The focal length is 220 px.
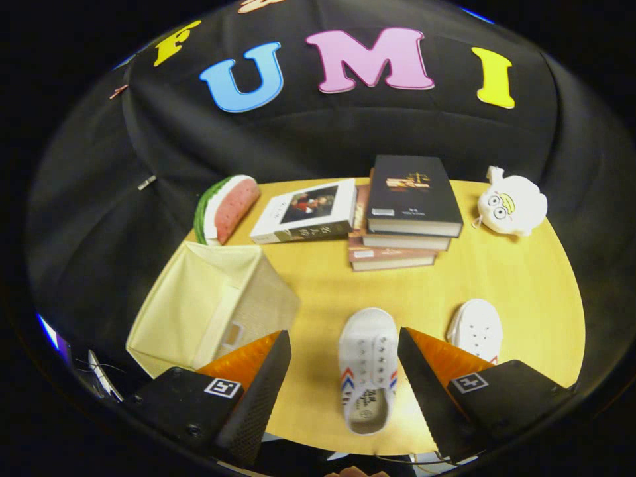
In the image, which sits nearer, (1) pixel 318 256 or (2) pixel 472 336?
(2) pixel 472 336

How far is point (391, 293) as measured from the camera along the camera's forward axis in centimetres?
36.2

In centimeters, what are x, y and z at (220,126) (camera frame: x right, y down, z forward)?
(-40.4, -51.0, 69.2)

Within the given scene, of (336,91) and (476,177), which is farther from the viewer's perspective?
(476,177)

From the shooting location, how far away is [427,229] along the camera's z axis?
1.081 ft

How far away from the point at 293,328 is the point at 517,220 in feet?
1.747

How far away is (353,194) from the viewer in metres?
0.495

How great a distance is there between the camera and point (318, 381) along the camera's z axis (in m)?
0.278

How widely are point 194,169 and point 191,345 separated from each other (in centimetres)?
86.0

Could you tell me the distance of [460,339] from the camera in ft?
0.734

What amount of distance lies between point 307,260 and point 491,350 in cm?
40.5

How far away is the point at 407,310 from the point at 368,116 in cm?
64.3

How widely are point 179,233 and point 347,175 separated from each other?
92.1 cm

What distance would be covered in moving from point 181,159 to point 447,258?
1.121 m

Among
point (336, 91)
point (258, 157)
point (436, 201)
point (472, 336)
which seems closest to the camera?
point (472, 336)

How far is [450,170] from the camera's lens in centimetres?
64.4

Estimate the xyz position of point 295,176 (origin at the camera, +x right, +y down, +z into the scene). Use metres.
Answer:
(-0.095, -0.282, 0.832)

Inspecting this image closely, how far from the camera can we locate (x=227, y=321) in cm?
22.2

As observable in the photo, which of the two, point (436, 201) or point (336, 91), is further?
point (336, 91)

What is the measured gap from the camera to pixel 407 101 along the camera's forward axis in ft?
1.644

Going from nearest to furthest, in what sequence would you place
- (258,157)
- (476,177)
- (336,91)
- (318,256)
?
(318,256), (336,91), (476,177), (258,157)

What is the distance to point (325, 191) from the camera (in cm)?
55.4

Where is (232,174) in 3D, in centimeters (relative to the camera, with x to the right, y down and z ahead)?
(-37.8, -32.0, 86.6)
